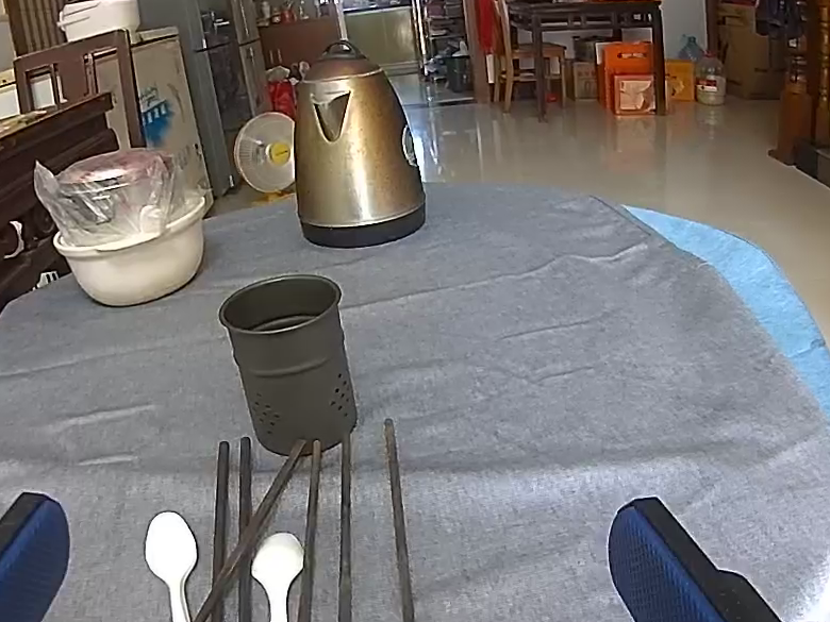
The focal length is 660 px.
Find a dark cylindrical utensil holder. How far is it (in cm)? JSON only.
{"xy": [291, 362], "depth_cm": 40.5}
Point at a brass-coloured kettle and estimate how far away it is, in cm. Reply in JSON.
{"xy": [355, 160], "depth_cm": 71.7}
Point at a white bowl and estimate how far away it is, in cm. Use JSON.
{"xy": [119, 274], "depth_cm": 68.0}
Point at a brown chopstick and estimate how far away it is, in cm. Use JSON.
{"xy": [249, 539], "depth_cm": 36.5}
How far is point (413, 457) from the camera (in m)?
0.417
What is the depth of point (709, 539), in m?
0.306
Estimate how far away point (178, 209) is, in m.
0.693
